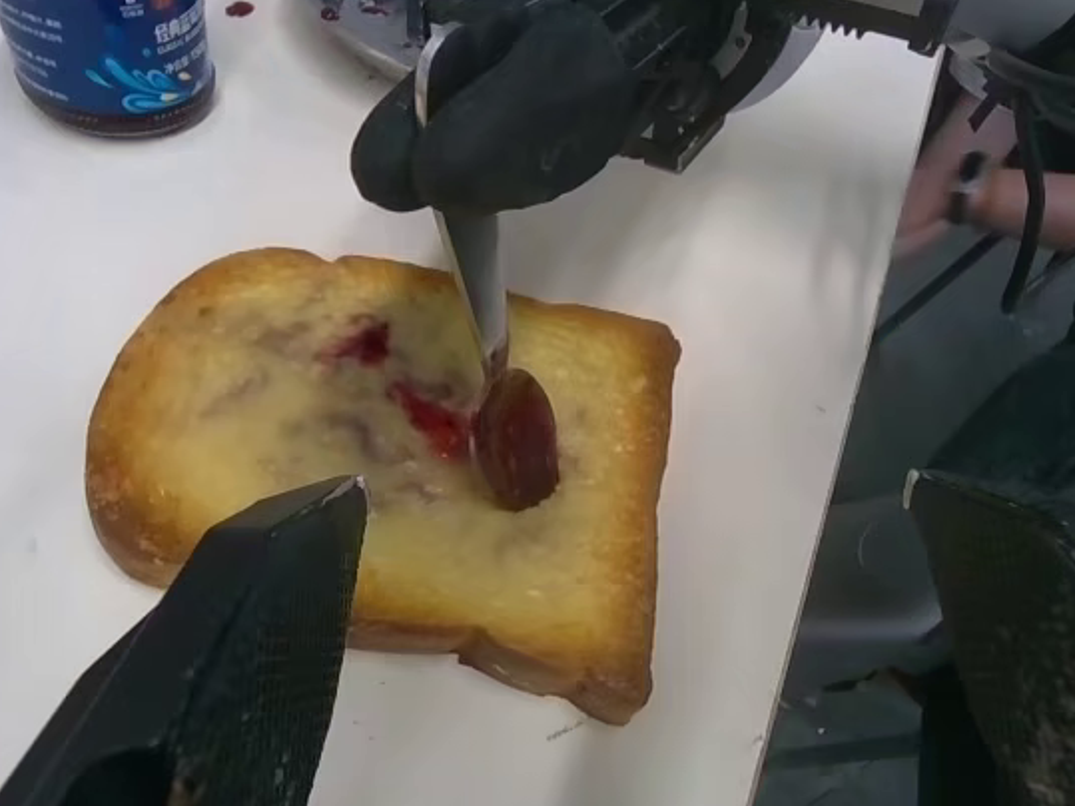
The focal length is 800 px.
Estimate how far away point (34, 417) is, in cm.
19.4
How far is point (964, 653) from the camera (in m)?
0.091
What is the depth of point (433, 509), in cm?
18.5
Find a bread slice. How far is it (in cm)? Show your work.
Position in the image: (286, 370)
Endpoints: (100, 397), (655, 527)
Apparent size = sqrt((655 - 100)^2 + (527 - 397)^2) = 570 px
True size ≈ 13.8 cm
Depth = focal length * true size / apparent size = 800 * 13.8 / 570 = 19.4 cm
